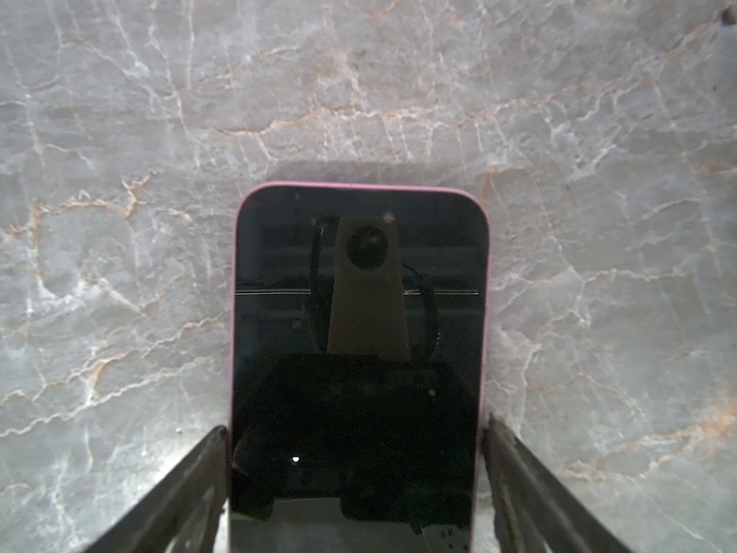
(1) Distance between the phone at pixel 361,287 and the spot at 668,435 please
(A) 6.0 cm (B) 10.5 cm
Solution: (B)
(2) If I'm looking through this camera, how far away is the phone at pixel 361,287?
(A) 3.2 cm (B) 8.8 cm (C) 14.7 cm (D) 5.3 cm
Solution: (B)
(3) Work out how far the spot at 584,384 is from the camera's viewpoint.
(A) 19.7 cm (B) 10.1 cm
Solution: (B)
